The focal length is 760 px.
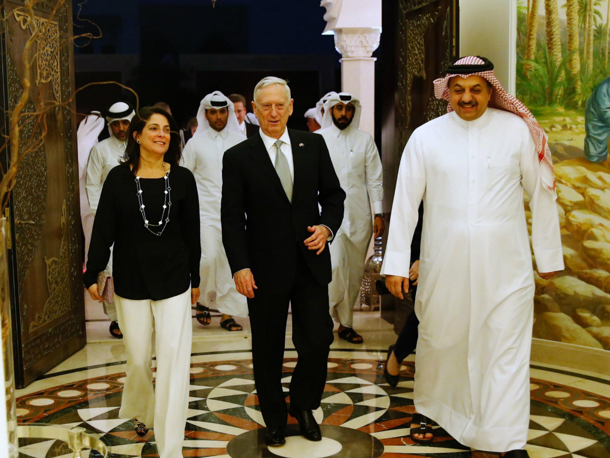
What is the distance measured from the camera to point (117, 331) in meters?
6.05

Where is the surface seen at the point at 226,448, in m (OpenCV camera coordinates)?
(-0.37, 1.02, 3.57)

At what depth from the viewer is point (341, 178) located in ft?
19.2

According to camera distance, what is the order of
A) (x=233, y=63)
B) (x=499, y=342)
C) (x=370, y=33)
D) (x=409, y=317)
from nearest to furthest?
1. (x=499, y=342)
2. (x=409, y=317)
3. (x=370, y=33)
4. (x=233, y=63)

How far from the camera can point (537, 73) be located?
16.5ft

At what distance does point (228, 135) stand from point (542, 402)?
343 centimetres

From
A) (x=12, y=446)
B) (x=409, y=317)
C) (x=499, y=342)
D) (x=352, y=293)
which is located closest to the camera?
(x=12, y=446)

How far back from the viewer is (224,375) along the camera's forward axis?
485 cm

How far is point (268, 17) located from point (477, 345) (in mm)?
9200

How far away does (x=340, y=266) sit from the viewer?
5777 millimetres

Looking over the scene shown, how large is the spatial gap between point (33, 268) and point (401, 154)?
2.71 metres

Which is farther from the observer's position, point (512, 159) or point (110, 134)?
point (110, 134)

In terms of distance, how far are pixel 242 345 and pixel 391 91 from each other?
2.37 metres

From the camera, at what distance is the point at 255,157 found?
3.52 m

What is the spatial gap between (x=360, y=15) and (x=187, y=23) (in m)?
3.58

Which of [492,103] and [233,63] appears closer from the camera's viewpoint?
[492,103]

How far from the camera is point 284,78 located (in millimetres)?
11680

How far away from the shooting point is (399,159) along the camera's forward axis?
225 inches

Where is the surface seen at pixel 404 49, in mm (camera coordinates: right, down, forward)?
(731, -1315, 5570)

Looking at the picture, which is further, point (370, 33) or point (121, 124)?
point (370, 33)

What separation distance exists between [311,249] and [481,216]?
0.77 metres

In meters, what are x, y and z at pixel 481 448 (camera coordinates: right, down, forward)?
(0.76, 0.95, 3.29)

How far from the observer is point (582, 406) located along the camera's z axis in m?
4.12
